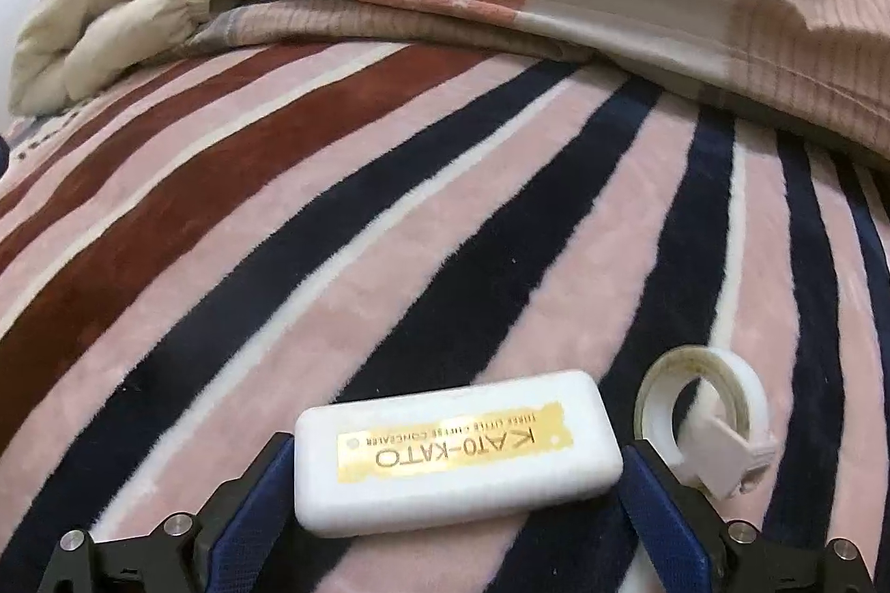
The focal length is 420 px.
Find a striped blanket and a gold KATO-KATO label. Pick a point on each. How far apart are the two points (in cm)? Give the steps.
Striped blanket: at (243, 238), depth ~ 16.2 cm
Gold KATO-KATO label: at (402, 451), depth ~ 9.9 cm
Difference across the image ~ 10.4 cm
Depth difference = 16.2 - 9.9 = 6.3 cm
Distance = sqrt(difference across the image**2 + depth difference**2) = sqrt(10.4**2 + 6.3**2) = 12.2 cm
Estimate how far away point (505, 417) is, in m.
0.105
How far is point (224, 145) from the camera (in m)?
0.211
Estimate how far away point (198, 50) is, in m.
0.342
